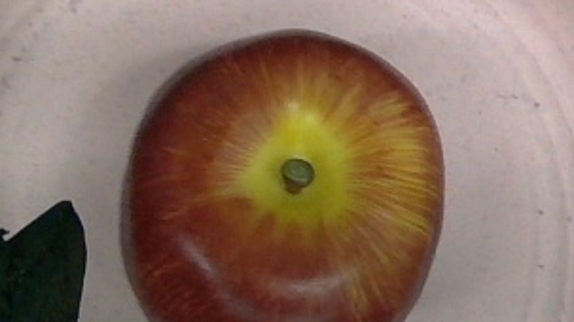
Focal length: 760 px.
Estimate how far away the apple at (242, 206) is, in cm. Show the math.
Physical size ≈ 6.5 cm
Edges: (125, 206), (442, 206)
Size in the image = 442 - 125 = 317 px
Depth = focal length · physical size / size in the image = 760 · 6.5 / 317 = 15.6 cm
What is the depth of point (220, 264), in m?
0.147
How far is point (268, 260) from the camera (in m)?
0.147
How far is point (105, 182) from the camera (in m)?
0.216
